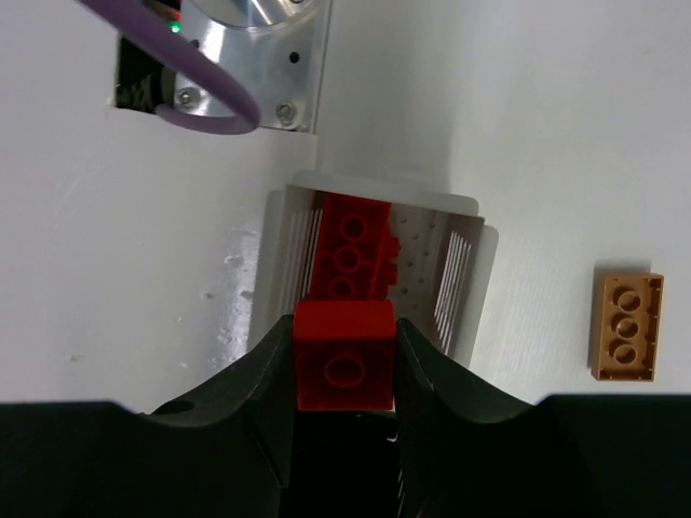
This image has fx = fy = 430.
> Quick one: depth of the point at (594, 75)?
23.1cm
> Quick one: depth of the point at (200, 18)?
23.6cm
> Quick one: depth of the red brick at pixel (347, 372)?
13.3cm
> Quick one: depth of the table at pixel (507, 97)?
23.8cm
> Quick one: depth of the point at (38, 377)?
30.2cm
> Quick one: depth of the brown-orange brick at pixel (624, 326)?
24.8cm
